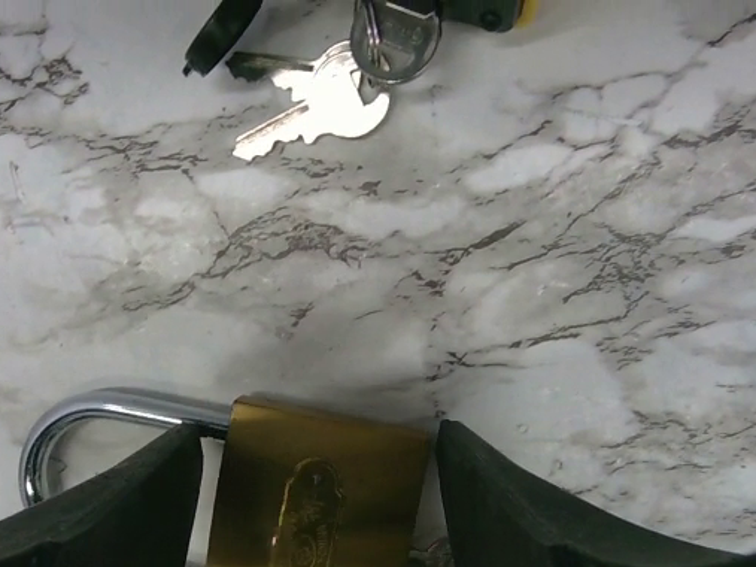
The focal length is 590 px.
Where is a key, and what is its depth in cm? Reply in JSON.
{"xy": [333, 108], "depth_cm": 14.0}
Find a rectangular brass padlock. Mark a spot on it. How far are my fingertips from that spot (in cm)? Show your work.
Where the fingertips would meet: at (318, 439), depth ≈ 14.9 cm
Rectangular brass padlock: at (319, 488), depth ≈ 14.4 cm
Ahead = object depth − fingertip depth = 14.4 − 14.9 = -0.5 cm
Right of the fingertips ≈ 0.1 cm
Down from the fingertips ≈ 1.2 cm
Straight-line distance = √(ahead² + right² + down²) = √((-0.5)² + 0.1² + 1.2²) = 1.3 cm
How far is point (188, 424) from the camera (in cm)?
15.1
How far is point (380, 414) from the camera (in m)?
0.154
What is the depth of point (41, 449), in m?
0.169
